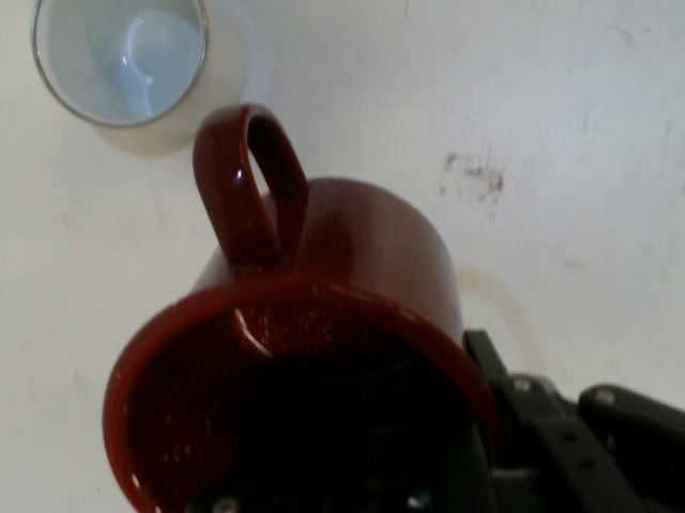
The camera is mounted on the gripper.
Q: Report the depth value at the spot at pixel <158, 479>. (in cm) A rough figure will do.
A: 15 centimetres.
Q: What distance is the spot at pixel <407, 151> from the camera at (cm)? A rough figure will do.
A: 36 centimetres.
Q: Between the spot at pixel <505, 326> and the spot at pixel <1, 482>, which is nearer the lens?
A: The spot at pixel <505, 326>.
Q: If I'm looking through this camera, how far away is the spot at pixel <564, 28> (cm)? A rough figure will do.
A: 34 centimetres.
